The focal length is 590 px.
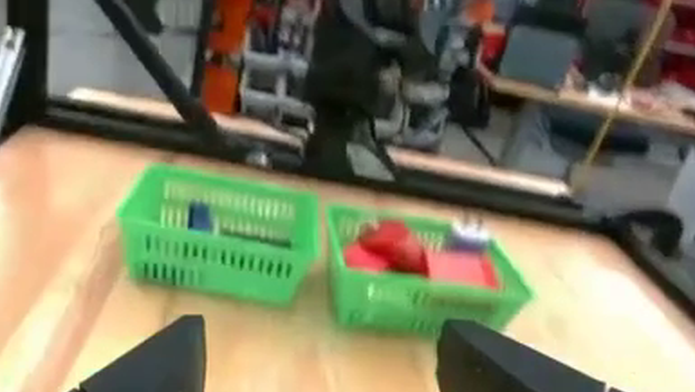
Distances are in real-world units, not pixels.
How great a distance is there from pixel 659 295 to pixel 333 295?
38.2cm

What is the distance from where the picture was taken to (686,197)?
3.422 m

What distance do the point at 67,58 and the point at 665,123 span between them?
3270 mm

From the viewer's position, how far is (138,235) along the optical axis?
1.324 ft

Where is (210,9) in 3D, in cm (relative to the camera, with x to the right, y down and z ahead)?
(-59.6, -79.8, 250.4)

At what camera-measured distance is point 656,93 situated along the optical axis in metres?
2.776

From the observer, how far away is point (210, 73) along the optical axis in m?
2.583

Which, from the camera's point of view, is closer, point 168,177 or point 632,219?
point 168,177

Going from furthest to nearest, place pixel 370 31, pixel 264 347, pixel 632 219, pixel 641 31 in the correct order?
pixel 641 31, pixel 632 219, pixel 370 31, pixel 264 347

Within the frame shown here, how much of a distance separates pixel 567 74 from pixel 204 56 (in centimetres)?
147.7

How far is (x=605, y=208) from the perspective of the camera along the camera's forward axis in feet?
2.634

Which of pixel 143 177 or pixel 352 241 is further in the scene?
pixel 352 241

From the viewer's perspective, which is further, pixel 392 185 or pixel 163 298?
pixel 392 185

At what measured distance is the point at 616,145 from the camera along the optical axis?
2.885m

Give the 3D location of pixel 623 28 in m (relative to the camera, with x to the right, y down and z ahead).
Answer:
(1.201, -0.735, 2.832)

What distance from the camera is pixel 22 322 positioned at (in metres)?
0.351

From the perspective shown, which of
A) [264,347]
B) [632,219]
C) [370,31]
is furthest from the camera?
[632,219]

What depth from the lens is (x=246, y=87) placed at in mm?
2288

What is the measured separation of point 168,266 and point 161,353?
1.166ft

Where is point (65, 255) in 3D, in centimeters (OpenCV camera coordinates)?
(-22.2, 4.6, 43.2)

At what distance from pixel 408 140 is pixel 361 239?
1898 mm

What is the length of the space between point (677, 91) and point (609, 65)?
1.451 feet

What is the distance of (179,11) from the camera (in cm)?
260.7
